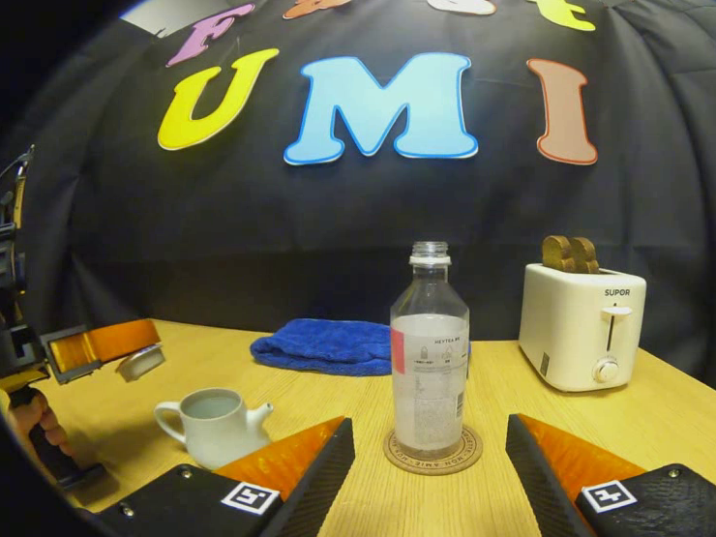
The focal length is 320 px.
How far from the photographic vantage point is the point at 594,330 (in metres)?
0.260

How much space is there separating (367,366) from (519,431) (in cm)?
31.6

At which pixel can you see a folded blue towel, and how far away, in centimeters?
(321, 345), 45.4 centimeters

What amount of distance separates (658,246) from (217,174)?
1002mm

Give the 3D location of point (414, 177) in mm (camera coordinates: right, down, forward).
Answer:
(97, -191, 540)

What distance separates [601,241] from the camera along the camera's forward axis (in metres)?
0.470

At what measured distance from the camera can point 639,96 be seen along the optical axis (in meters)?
0.409

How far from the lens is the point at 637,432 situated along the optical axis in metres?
0.165

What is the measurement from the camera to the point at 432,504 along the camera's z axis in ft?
0.510

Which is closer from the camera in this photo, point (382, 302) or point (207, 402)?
point (207, 402)

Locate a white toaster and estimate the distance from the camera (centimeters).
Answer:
[581, 326], 26.9 centimeters

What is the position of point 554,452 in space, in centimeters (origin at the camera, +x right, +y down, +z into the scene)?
(6.9, 7.9, 7.8)

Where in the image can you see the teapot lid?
(142,362)

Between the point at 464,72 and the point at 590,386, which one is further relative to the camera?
the point at 464,72

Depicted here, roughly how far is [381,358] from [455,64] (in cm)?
68.6

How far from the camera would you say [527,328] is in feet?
1.333

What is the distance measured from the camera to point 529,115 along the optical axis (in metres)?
0.493

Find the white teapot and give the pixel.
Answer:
[215, 426]

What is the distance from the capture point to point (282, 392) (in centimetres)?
36.6

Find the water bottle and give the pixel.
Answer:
(430, 360)

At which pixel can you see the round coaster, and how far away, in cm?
[432,458], 20.5 cm

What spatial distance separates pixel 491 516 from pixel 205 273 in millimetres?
728

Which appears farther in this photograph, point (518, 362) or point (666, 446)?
point (518, 362)
